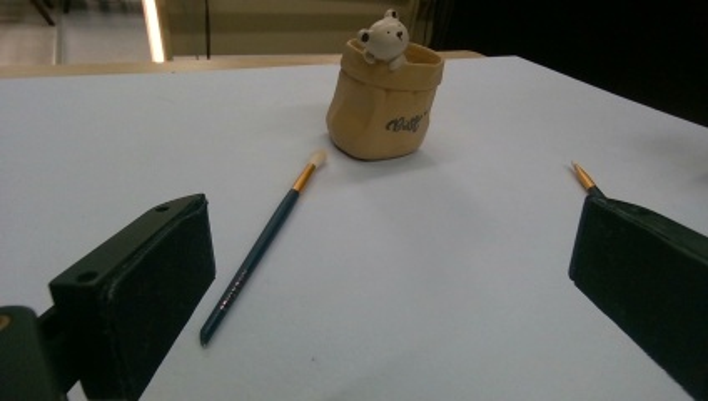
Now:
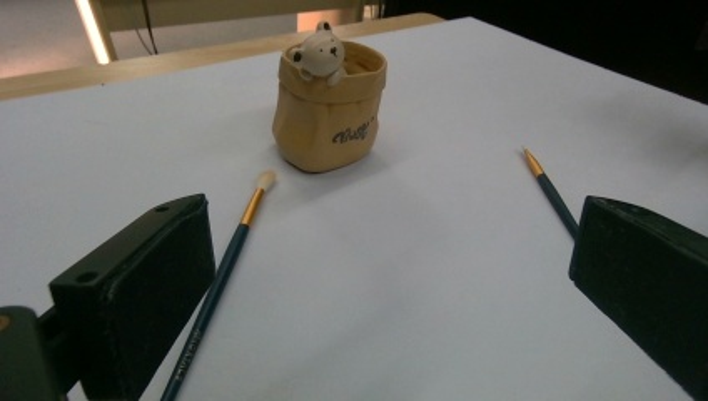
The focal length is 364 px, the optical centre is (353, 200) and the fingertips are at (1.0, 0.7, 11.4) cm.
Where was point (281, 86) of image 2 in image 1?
[342, 72]
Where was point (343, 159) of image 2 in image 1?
[393, 149]
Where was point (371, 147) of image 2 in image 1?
[420, 145]
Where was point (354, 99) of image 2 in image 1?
[412, 88]
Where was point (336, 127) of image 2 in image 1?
[391, 114]
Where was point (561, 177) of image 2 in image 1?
[613, 193]
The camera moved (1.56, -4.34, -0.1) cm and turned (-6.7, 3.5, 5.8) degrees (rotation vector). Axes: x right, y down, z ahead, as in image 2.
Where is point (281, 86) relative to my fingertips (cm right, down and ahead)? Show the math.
Same point in image 1: (342, 72)
Lens distortion: small
With the camera's turn undone = (342, 72) rotated by (6.7, -3.5, -5.8) degrees = (303, 24)
Disparity in y = 24 − 86 = -62 px
Pixels from centre = 24 − 200 = -176 px
Depth = (focal length × move down − pixels from centre × move ahead) / disparity = (364 × (-4.34) − (-176) × (-0.1)) / (-62) = (-1579.76 − 17.6) / (-62) = -1597.36 / (-62) = 25.8 cm
Right of the camera ≈ -5.2 cm
Down from the camera ≈ -8.2 cm
From the fingertips = (right, down, depth) − fingertips = (-5.2, -8.2, 25.8) − (1.0, 0.7, 11.4) = (-6.2, -8.9, 14.4) cm
Is that point where the fingertips would close? no
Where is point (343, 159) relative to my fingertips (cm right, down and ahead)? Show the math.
Same point in image 1: (393, 149)
Lens distortion: small
With the camera's turn undone = (393, 149) rotated by (6.7, -3.5, -5.8) degrees = (364, 102)
Disparity in y = 102 − 159 = -57 px
Pixels from centre = 102 − 200 = -98 px
Depth = (focal length × move down − pixels from centre × move ahead) / disparity = (364 × (-4.34) − (-98) × (-0.1)) / (-57) = (-1579.76 − 9.8) / (-57) = -1589.56 / (-57) = 27.9 cm
Right of the camera = (x − centre x) × depth / focal length = (343 − 353) × 27.9 / 364 = -0.8 cm
Down from the camera = (y − centre y) × depth / focal length = (159 − 200) × 27.9 / 364 = -3.1 cm
From the fingertips = (right, down, depth) − fingertips = (-0.8, -3.1, 27.9) − (1.0, 0.7, 11.4) = (-1.8, -3.8, 16.5) cm
Is that point where the fingertips would close? no
